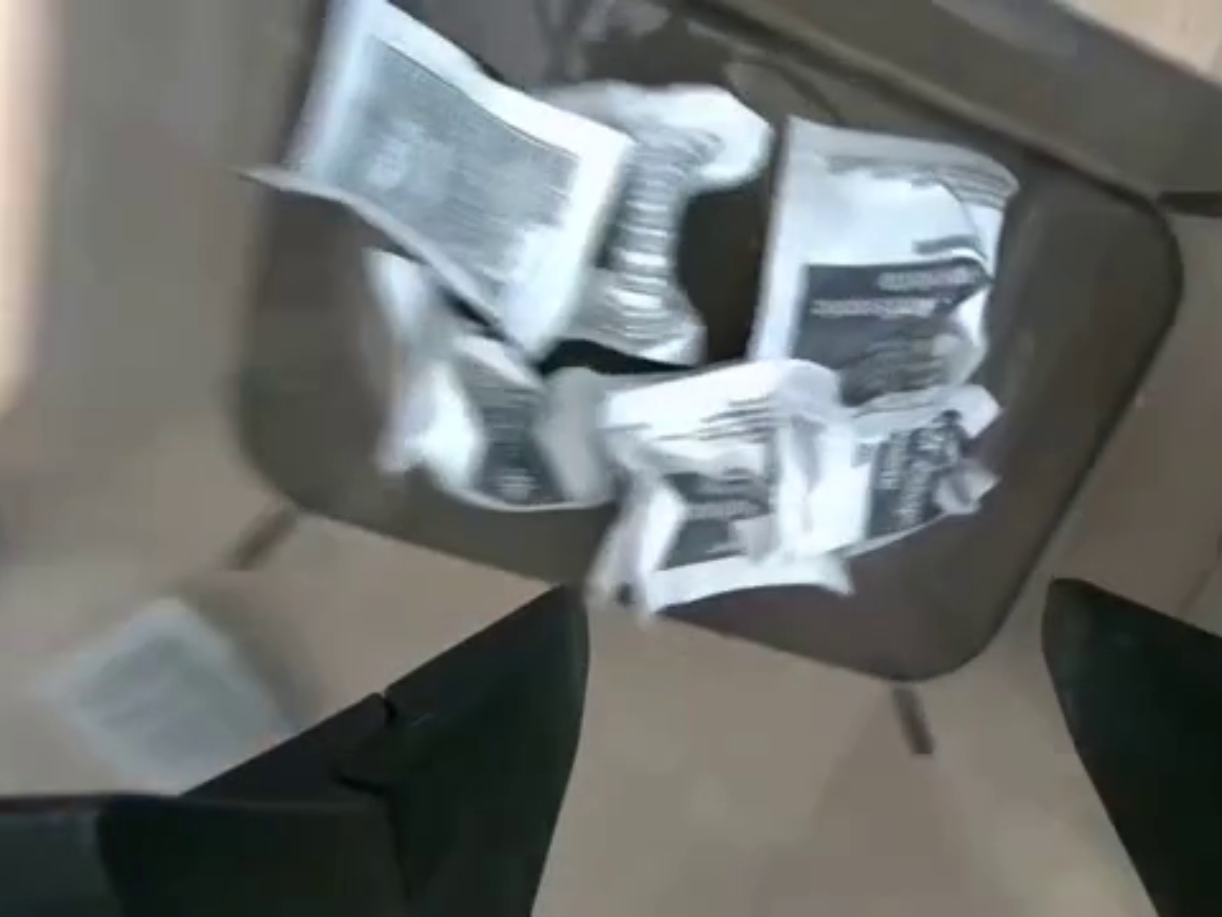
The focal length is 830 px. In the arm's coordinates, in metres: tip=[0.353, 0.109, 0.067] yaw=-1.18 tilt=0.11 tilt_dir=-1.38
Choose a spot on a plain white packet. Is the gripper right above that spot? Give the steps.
Plain white packet: pixel (492, 424)
Where the gripper would land: (759, 466)
Gap right in the picture ≈ -0.049 m
Gap up in the picture ≈ 0.012 m
Picture right, in the arm's axes = (cos(yaw), sin(yaw)) = (cos(-1.18), sin(-1.18)) = (0.381, -0.925)
Picture up, in the arm's axes = (-sin(yaw), cos(yaw)) = (0.925, 0.381)
Move = gap right · picture right + gap up · picture up = -0.049 · (0.381, -0.925) + 0.012 · (0.925, 0.381) = (-0.008, 0.050) m
Target = tip + move = (0.353, 0.109) + (-0.008, 0.050) = (0.345, 0.159) m
Length of the move = √((-0.008)² + 0.050²) = 0.051 m
Lined up (within 0.02 m)? 0.051 ≥ 0.02, so no
